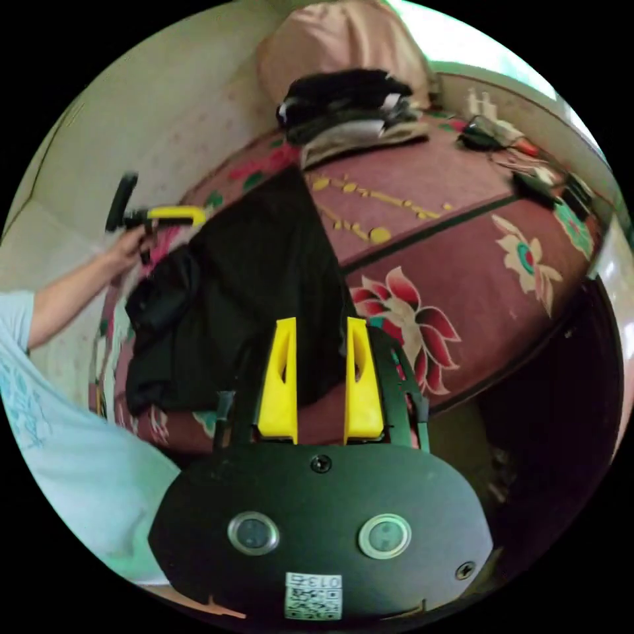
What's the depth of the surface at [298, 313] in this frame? 35 cm
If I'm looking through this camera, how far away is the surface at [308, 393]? 32 cm
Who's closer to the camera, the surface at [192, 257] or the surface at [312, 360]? The surface at [312, 360]
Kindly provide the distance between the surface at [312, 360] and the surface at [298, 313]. 9 cm
